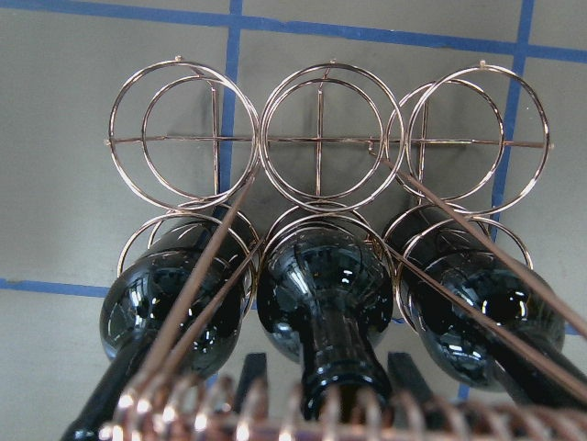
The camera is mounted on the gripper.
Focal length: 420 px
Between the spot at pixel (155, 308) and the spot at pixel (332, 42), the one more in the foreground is the spot at pixel (155, 308).
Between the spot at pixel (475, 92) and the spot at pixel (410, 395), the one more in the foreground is the spot at pixel (410, 395).
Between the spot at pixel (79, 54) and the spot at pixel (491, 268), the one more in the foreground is the spot at pixel (491, 268).
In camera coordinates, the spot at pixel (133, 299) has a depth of 203 millimetres.
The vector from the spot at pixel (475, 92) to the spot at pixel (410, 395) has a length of 299 millimetres.
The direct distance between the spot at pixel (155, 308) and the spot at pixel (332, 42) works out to 254 millimetres.
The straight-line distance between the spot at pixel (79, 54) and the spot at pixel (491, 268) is 344 millimetres.
